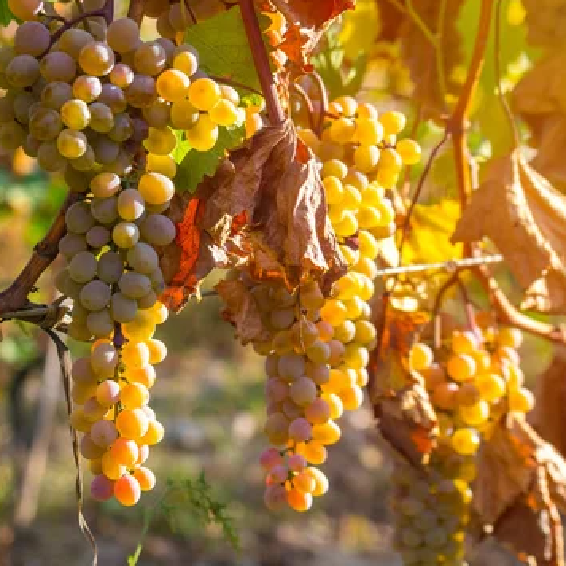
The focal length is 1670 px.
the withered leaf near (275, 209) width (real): 0.074m
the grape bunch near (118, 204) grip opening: 0.107m
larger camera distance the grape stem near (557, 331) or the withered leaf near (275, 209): The grape stem
